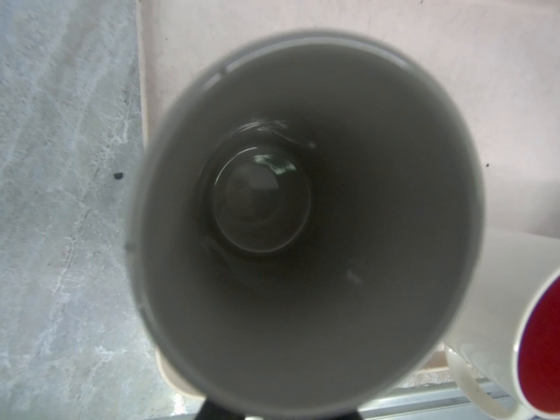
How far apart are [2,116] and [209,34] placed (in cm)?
12.4

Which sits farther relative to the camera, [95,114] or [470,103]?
[470,103]

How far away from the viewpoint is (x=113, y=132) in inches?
5.56

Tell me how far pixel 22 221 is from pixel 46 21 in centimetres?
10.7

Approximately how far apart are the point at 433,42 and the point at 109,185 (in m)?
0.236

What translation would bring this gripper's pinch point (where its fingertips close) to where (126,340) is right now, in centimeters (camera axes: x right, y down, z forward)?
(-10.3, 3.2, 6.5)

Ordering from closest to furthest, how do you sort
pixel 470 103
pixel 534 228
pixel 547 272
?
1. pixel 547 272
2. pixel 470 103
3. pixel 534 228

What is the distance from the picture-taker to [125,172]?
0.476ft

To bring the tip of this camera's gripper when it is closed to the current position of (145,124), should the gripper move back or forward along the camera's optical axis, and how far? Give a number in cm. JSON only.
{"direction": "forward", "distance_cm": 4.2}

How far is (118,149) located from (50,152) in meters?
0.037

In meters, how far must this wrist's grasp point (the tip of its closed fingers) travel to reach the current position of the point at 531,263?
0.133

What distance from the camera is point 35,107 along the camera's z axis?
0.132 m

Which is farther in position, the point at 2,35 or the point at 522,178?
the point at 522,178

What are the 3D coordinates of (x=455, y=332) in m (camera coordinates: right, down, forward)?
(0.104, 0.068, 0.142)

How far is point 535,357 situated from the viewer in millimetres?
150

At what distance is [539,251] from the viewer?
0.124m

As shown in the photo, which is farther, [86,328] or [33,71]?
[86,328]

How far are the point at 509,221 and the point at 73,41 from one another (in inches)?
13.14

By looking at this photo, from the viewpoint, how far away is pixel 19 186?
0.135 meters

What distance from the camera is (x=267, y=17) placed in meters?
0.147

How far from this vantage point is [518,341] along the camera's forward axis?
0.111m

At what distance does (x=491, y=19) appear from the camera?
0.581ft

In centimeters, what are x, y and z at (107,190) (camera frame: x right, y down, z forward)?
(-10.8, -1.1, 14.5)

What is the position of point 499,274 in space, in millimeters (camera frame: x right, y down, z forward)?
(115, 32, 126)

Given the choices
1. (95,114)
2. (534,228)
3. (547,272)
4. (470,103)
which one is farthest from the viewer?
(534,228)

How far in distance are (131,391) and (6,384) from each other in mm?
76

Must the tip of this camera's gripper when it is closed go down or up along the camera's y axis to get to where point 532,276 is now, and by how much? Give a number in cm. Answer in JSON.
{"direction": "up", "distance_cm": 2.4}
